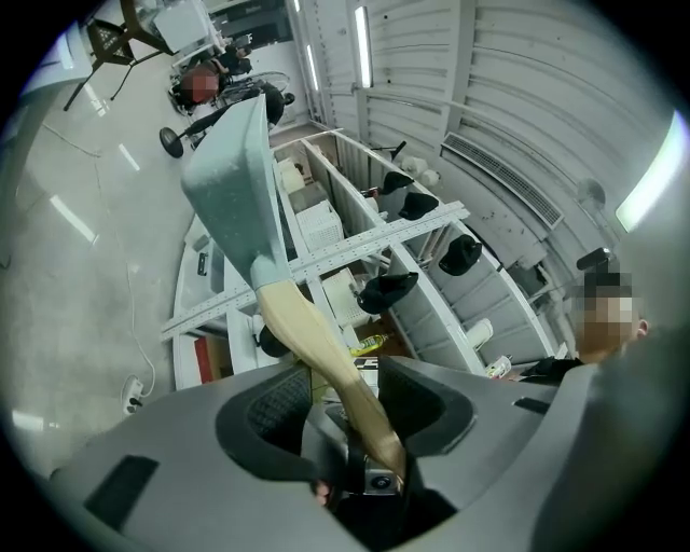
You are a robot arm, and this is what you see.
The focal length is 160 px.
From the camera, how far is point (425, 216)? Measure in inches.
31.4 inches
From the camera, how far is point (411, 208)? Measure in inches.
31.6 inches
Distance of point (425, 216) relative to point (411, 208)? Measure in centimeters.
8.6 centimeters
